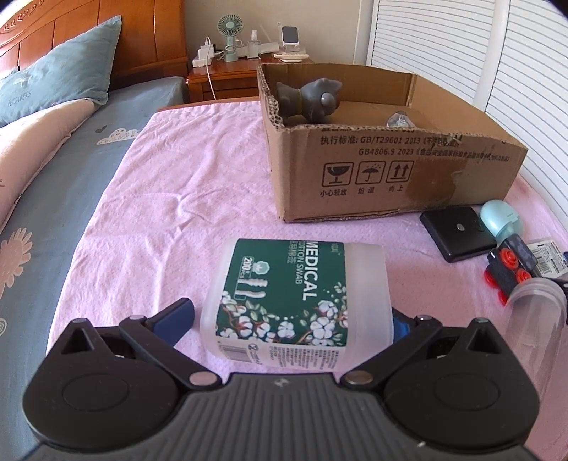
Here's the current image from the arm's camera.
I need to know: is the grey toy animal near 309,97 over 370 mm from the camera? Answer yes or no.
No
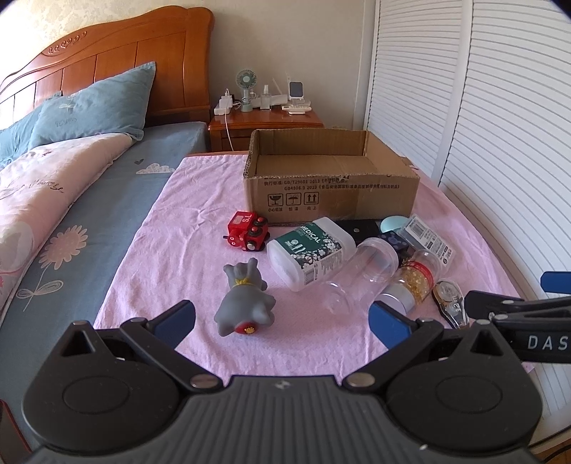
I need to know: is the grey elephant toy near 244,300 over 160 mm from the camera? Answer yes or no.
Yes
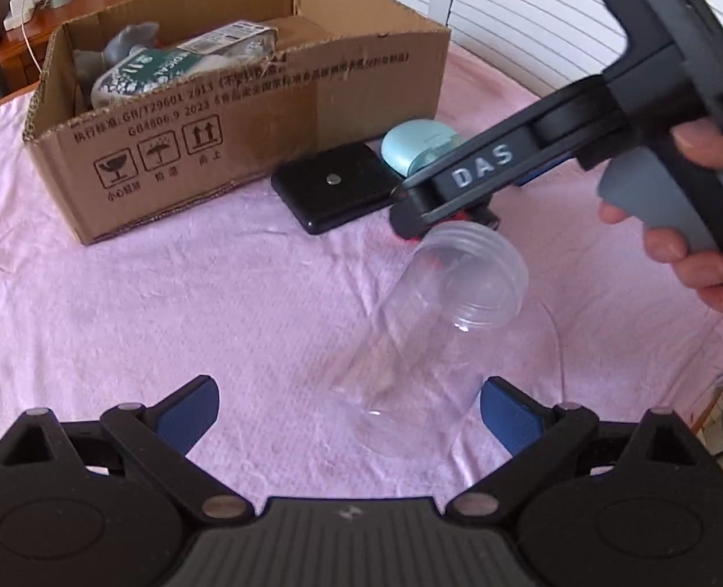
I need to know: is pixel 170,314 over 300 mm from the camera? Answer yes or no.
No
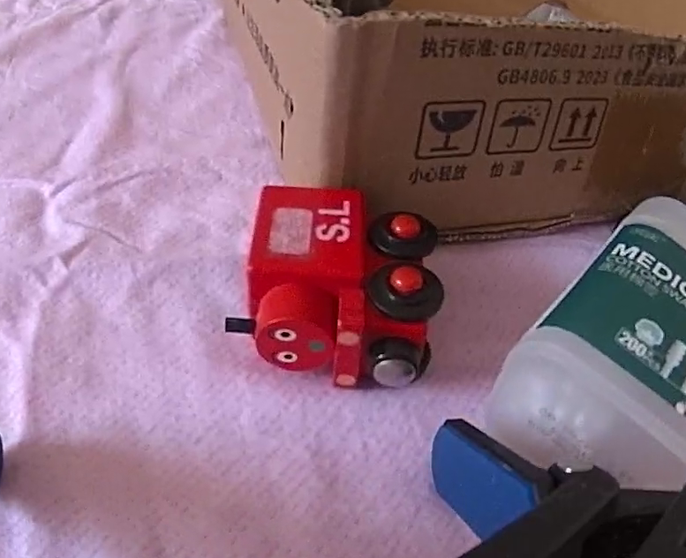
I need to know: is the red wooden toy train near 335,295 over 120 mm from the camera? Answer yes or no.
Yes
